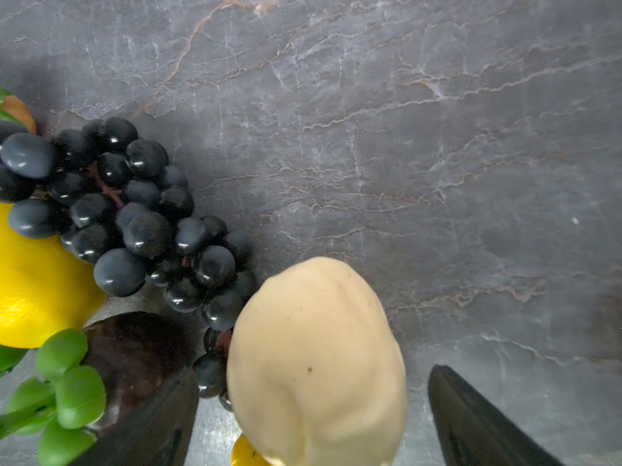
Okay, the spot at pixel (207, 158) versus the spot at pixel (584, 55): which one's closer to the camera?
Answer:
spot at pixel (584, 55)
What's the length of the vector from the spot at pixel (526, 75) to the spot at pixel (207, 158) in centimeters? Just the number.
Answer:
16.9
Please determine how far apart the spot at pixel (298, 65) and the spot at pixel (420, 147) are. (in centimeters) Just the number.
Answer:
8.2
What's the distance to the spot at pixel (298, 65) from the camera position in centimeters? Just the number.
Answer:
14.8
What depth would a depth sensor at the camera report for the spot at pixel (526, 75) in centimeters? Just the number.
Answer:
11.6
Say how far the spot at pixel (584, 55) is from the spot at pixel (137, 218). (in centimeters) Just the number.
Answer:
20.0
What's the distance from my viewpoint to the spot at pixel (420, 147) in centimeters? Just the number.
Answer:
12.7
